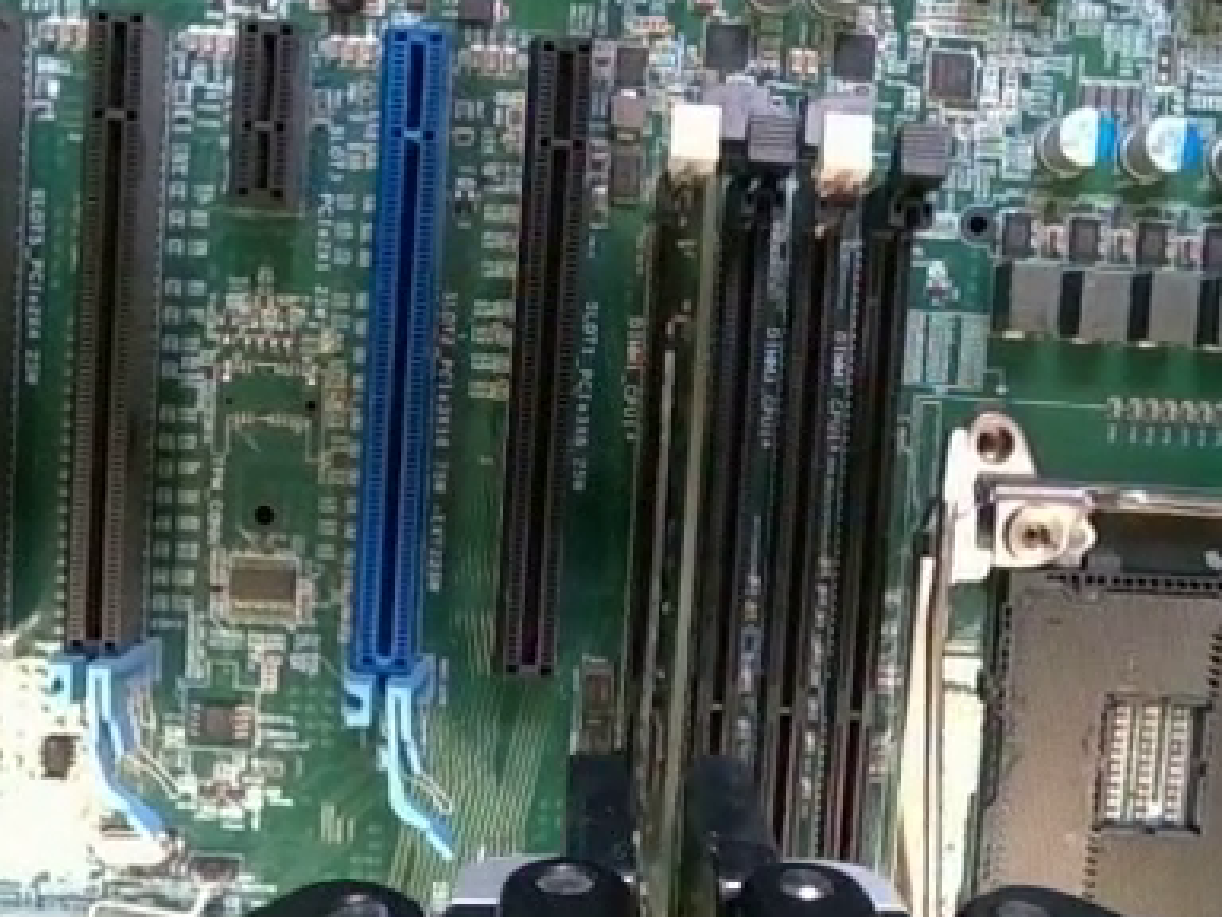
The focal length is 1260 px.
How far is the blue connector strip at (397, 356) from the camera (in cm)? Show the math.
Physical size ≈ 10.8 cm
Opposite edges: (395, 813), (399, 26)
Size in the image = √((399 - 395)² + (813 - 26)²) = 787 px
Depth = focal length × physical size / size in the image = 1260 × 10.8 / 787 = 17.3 cm
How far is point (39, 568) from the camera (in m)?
0.182
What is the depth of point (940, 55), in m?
0.182
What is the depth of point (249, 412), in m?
0.182
